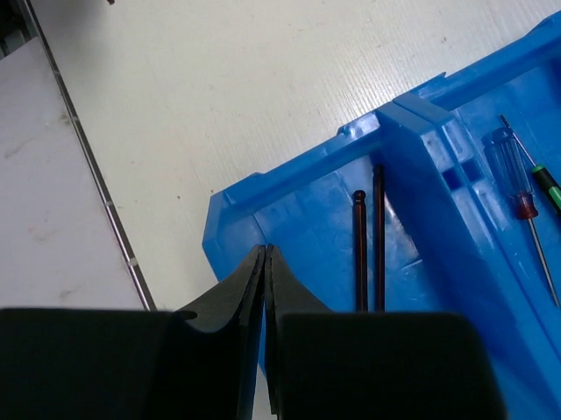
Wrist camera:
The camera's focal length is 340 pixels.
Along the viewing direction, how far away is the spot at (x=479, y=393)? [cm] -> 3.0
Depth to the spot at (x=446, y=115), please. [cm] -> 18.8
What distance is the spot at (x=281, y=234) from the camera at? [cm] -> 31.1
